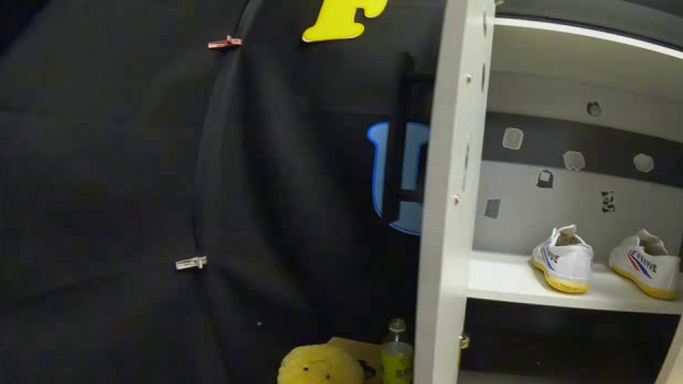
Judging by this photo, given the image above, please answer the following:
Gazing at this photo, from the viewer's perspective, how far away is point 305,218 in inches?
34.76

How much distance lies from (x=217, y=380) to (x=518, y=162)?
41.66 inches

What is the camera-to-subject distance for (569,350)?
1.614 ft

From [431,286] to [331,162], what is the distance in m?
0.68

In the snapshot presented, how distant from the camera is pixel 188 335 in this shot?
840 mm

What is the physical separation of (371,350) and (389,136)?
1.924 feet

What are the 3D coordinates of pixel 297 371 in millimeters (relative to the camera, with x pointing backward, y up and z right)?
(-557, -353, -103)

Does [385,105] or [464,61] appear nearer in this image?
[464,61]

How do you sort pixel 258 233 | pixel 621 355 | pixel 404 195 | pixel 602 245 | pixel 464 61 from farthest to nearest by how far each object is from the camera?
pixel 258 233, pixel 404 195, pixel 602 245, pixel 621 355, pixel 464 61

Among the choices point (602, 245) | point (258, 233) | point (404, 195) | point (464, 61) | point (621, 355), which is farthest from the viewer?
point (258, 233)

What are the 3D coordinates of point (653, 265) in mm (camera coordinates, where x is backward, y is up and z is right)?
(-356, -106, 458)

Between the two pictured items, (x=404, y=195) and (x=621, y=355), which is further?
(x=404, y=195)

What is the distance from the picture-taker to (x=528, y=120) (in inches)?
25.13

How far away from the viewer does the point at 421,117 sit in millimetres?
789

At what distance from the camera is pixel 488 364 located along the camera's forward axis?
19.30 inches

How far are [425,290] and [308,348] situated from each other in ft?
1.71

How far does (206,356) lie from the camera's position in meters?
0.88

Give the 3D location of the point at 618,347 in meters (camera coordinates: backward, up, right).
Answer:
(-0.467, -0.343, 0.541)

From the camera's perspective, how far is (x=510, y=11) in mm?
629

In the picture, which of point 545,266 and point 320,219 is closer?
point 545,266

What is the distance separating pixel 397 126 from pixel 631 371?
75.6 centimetres

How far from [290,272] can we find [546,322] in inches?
25.28

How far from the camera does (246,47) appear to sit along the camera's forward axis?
0.98 metres
